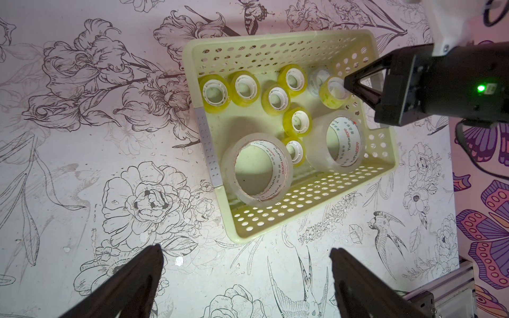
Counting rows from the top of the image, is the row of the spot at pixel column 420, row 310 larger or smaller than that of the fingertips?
Larger.
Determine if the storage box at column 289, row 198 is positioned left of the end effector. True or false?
False.
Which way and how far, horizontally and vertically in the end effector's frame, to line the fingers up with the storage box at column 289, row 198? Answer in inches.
2.5 in right and 3.3 in down.
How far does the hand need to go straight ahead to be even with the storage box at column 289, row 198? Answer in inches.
5.8 in.
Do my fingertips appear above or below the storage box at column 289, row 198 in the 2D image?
Below.
